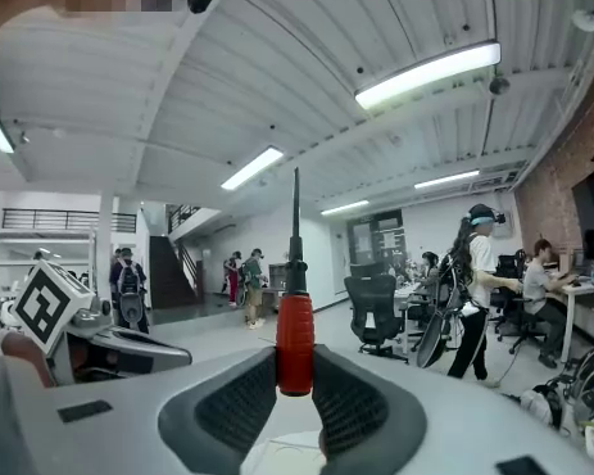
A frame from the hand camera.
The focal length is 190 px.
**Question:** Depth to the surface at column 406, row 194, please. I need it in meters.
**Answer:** 4.142 meters

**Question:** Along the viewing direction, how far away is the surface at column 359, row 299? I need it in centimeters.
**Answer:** 180.9 centimeters

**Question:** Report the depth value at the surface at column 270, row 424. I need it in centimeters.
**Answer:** 108.0 centimeters

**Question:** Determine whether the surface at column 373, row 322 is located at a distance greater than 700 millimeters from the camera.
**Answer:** yes

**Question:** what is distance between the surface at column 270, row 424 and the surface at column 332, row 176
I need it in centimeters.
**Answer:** 374.6 centimeters

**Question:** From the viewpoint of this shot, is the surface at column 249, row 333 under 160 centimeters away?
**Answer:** no

